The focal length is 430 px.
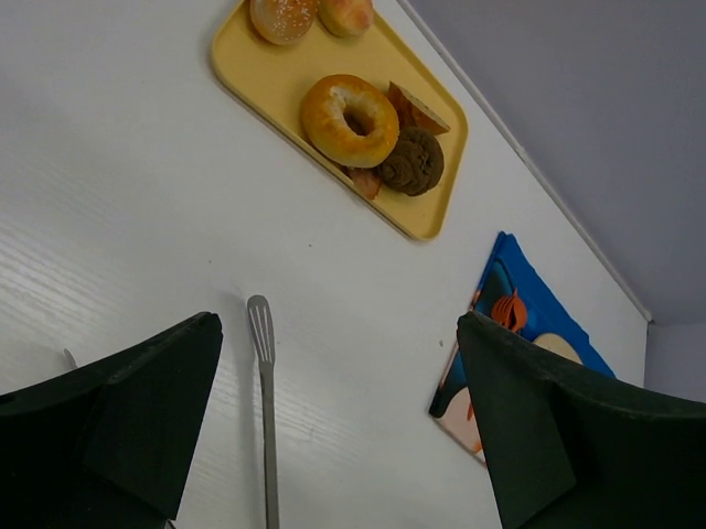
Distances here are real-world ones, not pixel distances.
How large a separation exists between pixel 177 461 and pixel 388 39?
1.739ft

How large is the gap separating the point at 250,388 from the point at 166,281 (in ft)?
0.35

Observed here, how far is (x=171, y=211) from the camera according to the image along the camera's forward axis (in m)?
0.33

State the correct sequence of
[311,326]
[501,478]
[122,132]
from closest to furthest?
1. [501,478]
2. [122,132]
3. [311,326]

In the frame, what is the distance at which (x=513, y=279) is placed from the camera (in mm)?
595

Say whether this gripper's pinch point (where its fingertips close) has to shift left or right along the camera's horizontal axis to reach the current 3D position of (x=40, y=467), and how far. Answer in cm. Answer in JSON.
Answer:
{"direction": "left", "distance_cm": 4.3}

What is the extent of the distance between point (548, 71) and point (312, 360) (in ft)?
1.65

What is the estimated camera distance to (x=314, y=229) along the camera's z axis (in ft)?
1.34

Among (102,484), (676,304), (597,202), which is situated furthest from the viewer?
(676,304)

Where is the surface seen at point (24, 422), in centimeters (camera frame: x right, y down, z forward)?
(-4.9, 2.2, 6.3)

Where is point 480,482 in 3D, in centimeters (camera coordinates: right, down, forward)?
(14.4, 24.5, 49.6)

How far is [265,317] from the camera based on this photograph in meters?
0.36

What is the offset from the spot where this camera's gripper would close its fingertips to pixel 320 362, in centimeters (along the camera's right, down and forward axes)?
(-2.6, 6.6, 24.0)

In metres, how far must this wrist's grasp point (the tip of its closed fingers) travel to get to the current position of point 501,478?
0.07

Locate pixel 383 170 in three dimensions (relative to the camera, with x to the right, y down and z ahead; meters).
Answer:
(0.027, -0.099, 0.425)

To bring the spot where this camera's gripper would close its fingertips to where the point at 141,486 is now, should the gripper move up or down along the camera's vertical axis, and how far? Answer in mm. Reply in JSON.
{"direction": "down", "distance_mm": 32}

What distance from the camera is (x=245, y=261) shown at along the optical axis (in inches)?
14.16

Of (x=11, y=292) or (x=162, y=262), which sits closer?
(x=11, y=292)

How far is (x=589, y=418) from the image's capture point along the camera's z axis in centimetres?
6.8

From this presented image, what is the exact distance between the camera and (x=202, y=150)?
35.2 centimetres

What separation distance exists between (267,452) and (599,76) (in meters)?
0.60

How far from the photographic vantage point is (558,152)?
0.68 metres

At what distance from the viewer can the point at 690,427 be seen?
48 millimetres

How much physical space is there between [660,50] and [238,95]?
49.7 cm

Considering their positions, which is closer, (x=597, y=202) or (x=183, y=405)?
(x=183, y=405)

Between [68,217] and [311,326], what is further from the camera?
[311,326]

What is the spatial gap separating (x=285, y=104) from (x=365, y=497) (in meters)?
0.38
